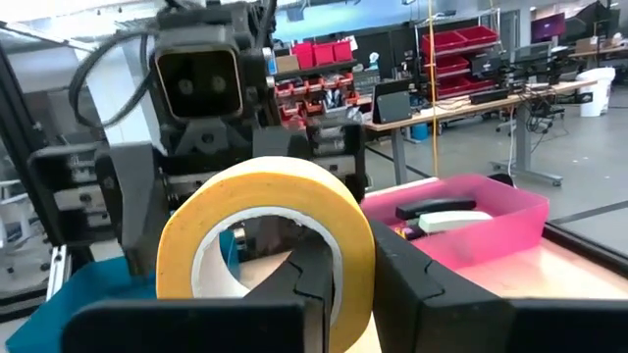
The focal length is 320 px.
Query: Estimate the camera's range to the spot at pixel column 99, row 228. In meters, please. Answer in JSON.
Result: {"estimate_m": 0.188}
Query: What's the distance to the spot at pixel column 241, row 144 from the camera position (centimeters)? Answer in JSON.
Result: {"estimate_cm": 19.4}
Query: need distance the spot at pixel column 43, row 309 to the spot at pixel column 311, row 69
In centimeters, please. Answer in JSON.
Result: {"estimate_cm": 185.2}
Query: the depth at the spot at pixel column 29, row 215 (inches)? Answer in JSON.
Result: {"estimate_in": 123.1}
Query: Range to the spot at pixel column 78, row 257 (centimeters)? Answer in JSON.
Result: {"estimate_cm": 51.6}
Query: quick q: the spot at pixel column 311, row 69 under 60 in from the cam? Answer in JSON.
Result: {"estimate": false}
